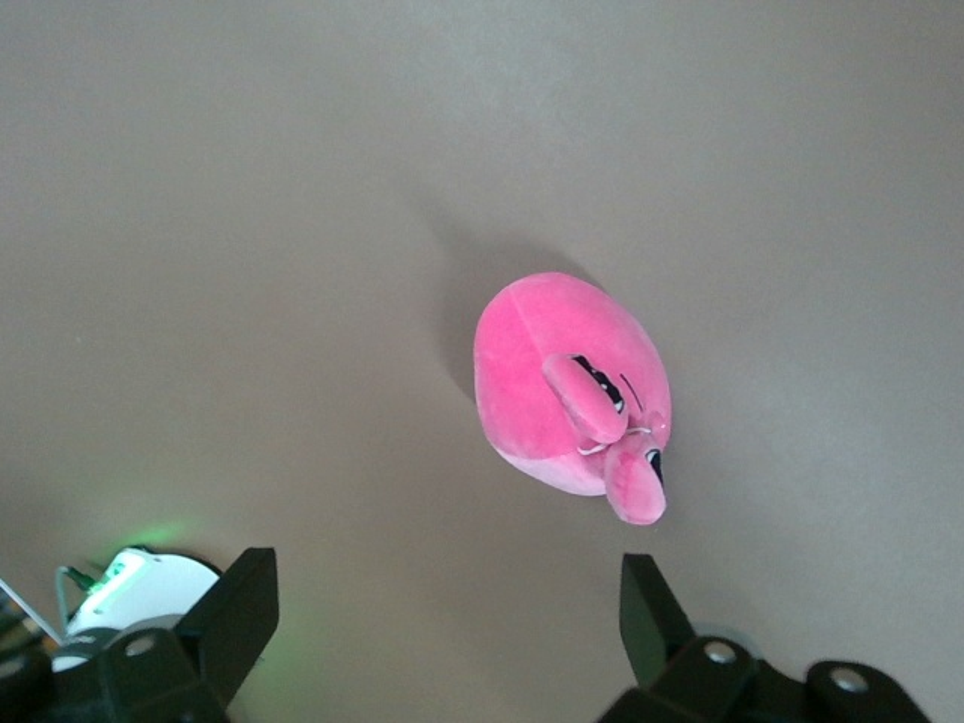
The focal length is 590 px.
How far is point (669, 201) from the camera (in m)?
0.467
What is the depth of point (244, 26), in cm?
47.7
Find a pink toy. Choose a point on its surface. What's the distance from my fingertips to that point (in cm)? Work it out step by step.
Where the fingertips would meet: at (449, 588), depth ≈ 16.4 cm
Pink toy: at (570, 375), depth ≈ 34.6 cm
Forward = object depth − fingertip depth = 34.6 − 16.4 = 18.2 cm
Right of the fingertips ≈ 6.0 cm
Down from the fingertips ≈ -5.8 cm
Straight-line distance = √(forward² + right² + down²) = √(18.2² + 6.0² + (-5.8)²) = 20.0 cm
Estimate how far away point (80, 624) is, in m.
0.568
